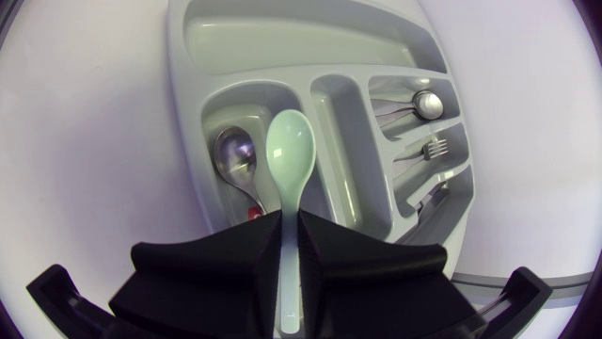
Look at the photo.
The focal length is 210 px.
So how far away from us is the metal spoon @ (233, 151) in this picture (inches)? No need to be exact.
5 in

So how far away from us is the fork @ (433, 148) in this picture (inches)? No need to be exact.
10 in

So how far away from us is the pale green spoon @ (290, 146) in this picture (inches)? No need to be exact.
4 in

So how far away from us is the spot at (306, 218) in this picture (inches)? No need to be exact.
3 in

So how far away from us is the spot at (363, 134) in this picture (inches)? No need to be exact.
6 in

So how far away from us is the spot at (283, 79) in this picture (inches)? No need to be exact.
5 in

